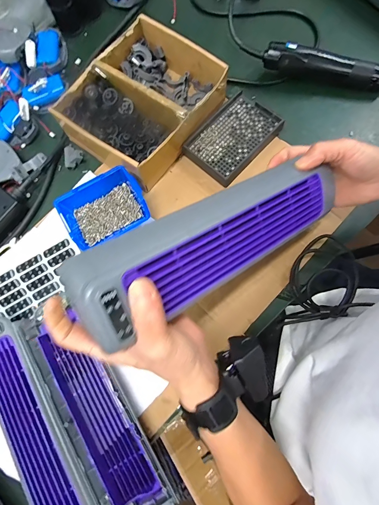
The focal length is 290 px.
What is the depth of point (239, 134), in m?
0.431
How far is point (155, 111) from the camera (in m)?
0.396
